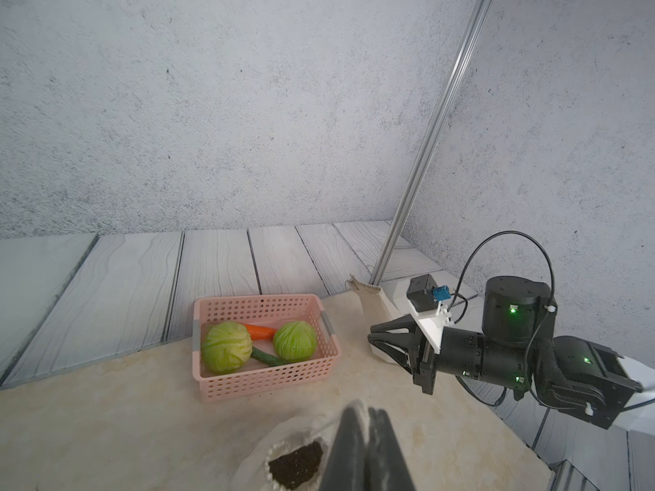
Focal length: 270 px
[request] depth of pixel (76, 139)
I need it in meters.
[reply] 0.439 meters.
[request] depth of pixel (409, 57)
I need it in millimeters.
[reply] 683 millimeters.
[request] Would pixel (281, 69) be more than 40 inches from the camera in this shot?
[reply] Nope.
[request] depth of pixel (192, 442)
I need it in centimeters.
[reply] 47.5 centimeters.
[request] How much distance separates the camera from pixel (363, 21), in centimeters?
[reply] 57.7 centimeters.
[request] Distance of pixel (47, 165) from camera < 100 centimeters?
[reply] Yep.
